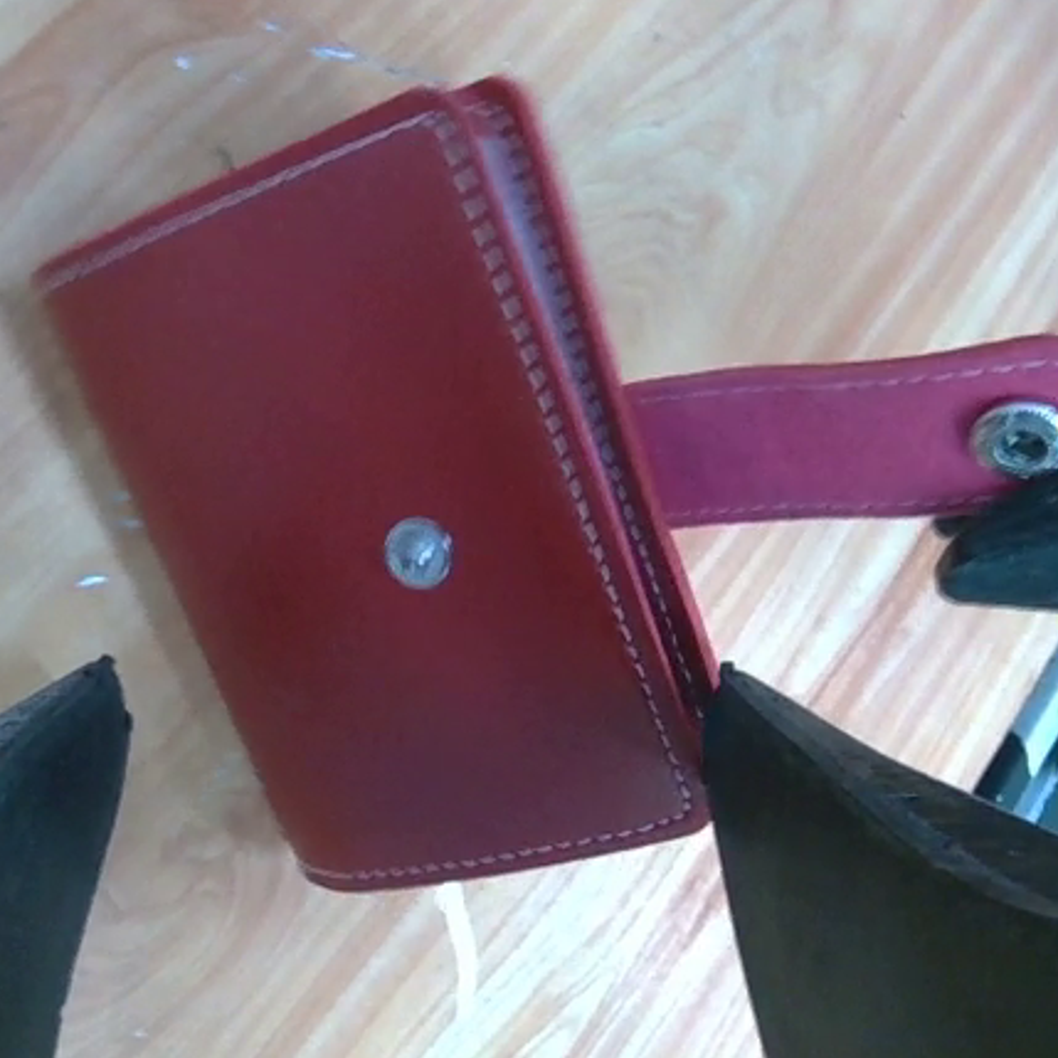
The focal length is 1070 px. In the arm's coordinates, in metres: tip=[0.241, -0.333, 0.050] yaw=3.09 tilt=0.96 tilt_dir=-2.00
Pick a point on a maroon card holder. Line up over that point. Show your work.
Maroon card holder: at (383, 494)
Where the gripper would land: (413, 689)
Error right in the image ≈ -0.008 m
Error up in the image ≈ 0.027 m
Image right, in the arm's axes = (cos(yaw), sin(yaw)) = (cos(3.09), sin(3.09)) = (-0.999, 0.052)
Image up, in the arm's axes = (-sin(yaw), cos(yaw)) = (-0.052, -0.999)
Move = error right × image right + error up × image up = -0.008 × (-0.999, 0.052) + 0.027 × (-0.052, -0.999) = (0.007, -0.027) m
Goal = tip + move = (0.241, -0.333) + (0.007, -0.027) = (0.248, -0.360) m
Distance to move = √(0.007² + (-0.027)²) = 0.028 m
Lined up already (within 0.02 m)? 0.028 ≥ 0.02, so no
